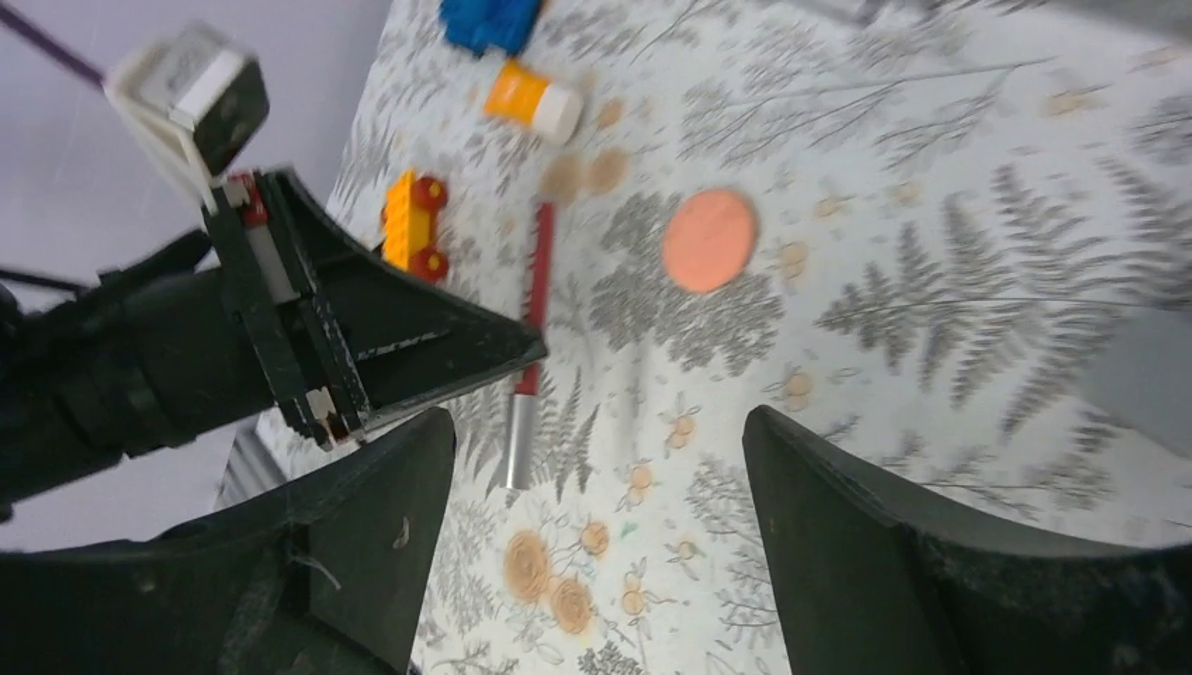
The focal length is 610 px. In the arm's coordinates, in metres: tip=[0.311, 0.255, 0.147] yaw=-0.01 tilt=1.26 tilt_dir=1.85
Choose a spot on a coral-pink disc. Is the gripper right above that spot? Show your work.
Coral-pink disc: pixel (709, 235)
Going straight down, the gripper lands at: (828, 457)
Error right in the image ≈ -0.044 m
Error up in the image ≈ 0.110 m
Image right, in the arm's axes = (cos(yaw), sin(yaw)) = (cos(-0.01), sin(-0.01)) = (1.000, -0.010)
Image up, in the arm's axes = (-sin(yaw), cos(yaw)) = (0.010, 1.000)
Move = error right × image right + error up × image up = -0.044 × (1.000, -0.010) + 0.110 × (0.010, 1.000) = (-0.043, 0.110) m
Target = tip + move = (0.311, 0.255) + (-0.043, 0.110) = (0.268, 0.365) m
Distance to move = √((-0.043)² + 0.110²) = 0.118 m
Lined up (within 0.02 m)? 0.118 ≥ 0.02, so no
